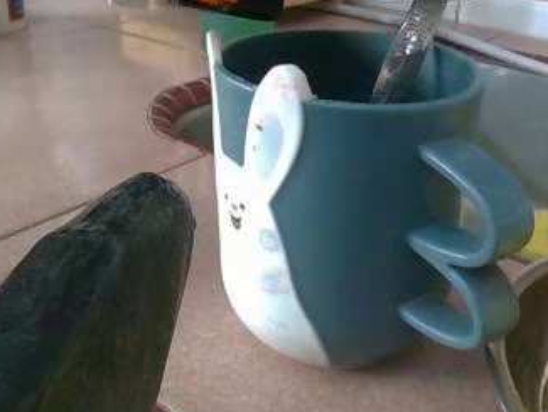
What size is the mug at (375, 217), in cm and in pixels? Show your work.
Real span ≈ 10.7 cm
Edges: (363, 32), (384, 357)
Span in the image = √((384 - 363)² + (357 - 32)²) = 326 px
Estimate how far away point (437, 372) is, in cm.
22.1
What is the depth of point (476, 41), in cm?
61.4
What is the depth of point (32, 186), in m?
0.32
